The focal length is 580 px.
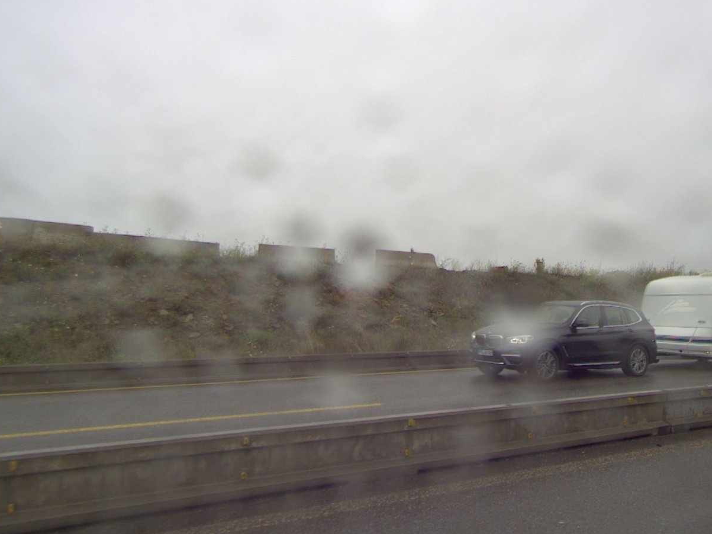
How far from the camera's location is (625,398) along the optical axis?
6.44m

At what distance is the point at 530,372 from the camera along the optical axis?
12.3 m

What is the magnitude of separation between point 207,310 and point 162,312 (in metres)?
1.38

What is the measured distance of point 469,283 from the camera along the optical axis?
90.7ft

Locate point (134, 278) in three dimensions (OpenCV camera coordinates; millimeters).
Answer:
(-6870, 360, 18508)

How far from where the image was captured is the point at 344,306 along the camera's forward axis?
2105cm

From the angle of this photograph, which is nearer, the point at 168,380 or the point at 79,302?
the point at 168,380

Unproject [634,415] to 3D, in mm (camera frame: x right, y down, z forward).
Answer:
(2814, 1441, 5675)

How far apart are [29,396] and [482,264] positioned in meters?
23.7

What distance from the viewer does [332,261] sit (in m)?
23.5

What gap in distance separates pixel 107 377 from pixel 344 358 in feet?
16.0

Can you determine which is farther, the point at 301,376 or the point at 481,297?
the point at 481,297

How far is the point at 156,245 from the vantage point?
19.8 metres

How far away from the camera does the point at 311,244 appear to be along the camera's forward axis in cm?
2704

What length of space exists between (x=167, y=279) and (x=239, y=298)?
7.48ft

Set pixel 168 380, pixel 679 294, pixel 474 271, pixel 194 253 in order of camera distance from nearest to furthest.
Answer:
pixel 168 380
pixel 679 294
pixel 194 253
pixel 474 271

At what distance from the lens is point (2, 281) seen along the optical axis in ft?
54.6

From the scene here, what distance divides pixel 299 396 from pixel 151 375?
3.57 metres

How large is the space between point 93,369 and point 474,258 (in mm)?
21861

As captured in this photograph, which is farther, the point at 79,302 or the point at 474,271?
the point at 474,271

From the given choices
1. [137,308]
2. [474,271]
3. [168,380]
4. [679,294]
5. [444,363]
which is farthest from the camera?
[474,271]

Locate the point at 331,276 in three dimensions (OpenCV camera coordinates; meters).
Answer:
(-0.89, 0.33, 21.88)

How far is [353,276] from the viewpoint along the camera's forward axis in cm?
2242
